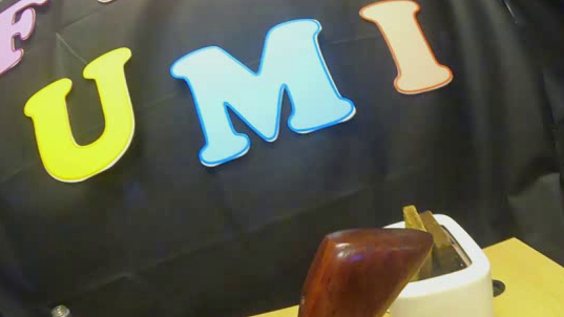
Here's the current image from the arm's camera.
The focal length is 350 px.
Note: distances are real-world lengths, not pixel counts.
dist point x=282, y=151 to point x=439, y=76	0.421 metres
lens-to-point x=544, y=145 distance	0.688 metres
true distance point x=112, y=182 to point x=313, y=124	0.477 metres
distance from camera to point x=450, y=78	0.721 metres
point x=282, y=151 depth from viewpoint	0.736 metres
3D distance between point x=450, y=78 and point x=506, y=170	0.299 metres
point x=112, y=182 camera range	0.721 metres
